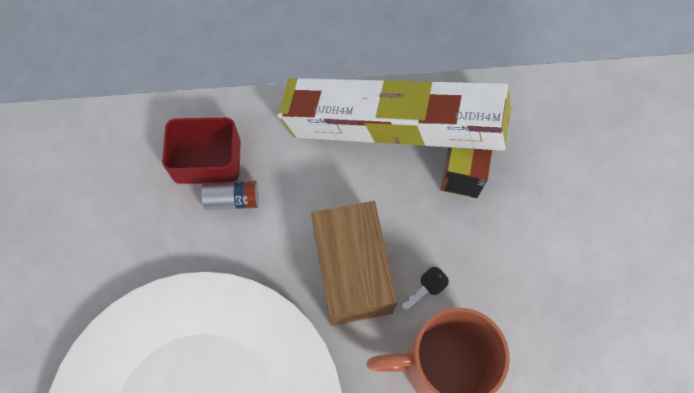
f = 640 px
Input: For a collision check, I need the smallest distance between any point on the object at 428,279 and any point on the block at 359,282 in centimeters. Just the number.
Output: 0.9
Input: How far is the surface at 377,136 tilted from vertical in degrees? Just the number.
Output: 0
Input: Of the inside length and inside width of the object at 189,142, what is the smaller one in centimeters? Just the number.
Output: 4.9
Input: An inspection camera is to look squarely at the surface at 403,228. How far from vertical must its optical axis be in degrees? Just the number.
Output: 0
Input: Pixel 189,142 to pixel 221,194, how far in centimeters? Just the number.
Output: 7.9
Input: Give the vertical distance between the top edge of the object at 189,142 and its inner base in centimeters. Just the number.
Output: 3.3
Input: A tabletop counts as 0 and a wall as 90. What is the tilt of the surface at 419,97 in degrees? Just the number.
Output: 18
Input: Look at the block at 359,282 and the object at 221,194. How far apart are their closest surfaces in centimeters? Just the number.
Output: 5.7
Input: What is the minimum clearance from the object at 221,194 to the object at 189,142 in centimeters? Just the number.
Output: 0.5
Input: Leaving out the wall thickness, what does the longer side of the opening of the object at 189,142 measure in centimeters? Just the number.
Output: 6.2
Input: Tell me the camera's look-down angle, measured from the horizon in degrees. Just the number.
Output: 70
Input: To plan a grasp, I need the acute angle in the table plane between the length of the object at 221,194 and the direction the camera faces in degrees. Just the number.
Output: 87
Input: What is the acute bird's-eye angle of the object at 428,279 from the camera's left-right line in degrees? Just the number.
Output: 40
